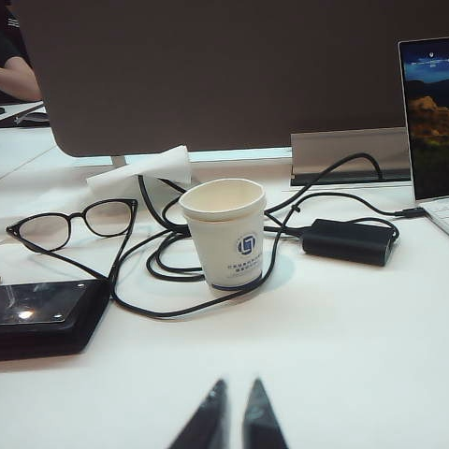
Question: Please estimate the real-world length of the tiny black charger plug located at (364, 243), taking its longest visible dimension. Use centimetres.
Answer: approximately 9.3 cm

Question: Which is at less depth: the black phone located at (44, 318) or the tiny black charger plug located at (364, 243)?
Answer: the black phone

